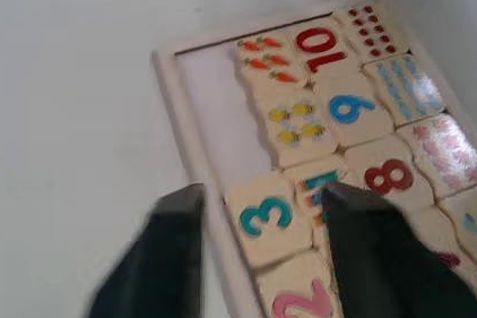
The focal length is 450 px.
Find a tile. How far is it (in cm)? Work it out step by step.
Pixel: (272, 230)
Edge pixels: (253, 181), (284, 257)
Size in the image = √((284 − 253)² + (257 − 181)²) = 82 px
Physical size ≈ 3.4 cm
Depth = focal length × physical size / size in the image = 450 × 3.4 / 82 = 18.7 cm
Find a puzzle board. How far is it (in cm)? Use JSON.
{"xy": [293, 102], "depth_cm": 21.0}
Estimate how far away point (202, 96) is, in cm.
21.3
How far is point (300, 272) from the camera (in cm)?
17.5
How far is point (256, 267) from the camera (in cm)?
17.6
